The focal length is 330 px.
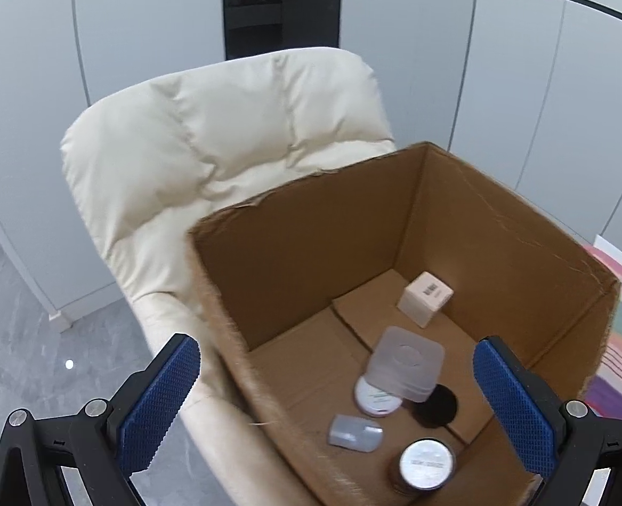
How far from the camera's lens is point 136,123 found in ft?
1.104

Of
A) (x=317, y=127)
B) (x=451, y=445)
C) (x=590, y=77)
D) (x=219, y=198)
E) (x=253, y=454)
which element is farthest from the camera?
(x=590, y=77)

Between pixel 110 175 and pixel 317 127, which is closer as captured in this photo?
pixel 110 175

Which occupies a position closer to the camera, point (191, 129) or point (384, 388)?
point (384, 388)

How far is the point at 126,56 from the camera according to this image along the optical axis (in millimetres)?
586

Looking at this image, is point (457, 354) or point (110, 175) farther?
point (457, 354)

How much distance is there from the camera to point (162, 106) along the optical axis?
36.1 cm

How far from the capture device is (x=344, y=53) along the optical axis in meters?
0.480

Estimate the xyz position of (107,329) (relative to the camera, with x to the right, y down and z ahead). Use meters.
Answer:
(-0.667, 0.250, 0.898)

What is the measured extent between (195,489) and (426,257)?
72.3 cm

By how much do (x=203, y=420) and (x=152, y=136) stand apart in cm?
32.1

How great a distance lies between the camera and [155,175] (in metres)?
0.355

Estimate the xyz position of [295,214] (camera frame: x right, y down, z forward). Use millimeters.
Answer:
(-15, -35, 296)

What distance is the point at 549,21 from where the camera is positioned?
76.3cm

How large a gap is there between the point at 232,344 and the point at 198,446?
0.130 m

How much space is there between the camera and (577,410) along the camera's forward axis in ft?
0.180

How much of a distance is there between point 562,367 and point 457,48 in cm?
141.3

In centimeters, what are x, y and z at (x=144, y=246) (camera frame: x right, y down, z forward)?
(-19.6, -0.6, 34.8)

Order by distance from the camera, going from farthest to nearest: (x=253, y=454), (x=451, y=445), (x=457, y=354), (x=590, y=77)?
(x=590, y=77) > (x=457, y=354) > (x=451, y=445) > (x=253, y=454)

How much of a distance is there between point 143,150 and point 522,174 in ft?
4.812

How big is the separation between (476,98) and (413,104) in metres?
0.357

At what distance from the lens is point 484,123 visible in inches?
50.52

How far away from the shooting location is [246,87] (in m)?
0.422
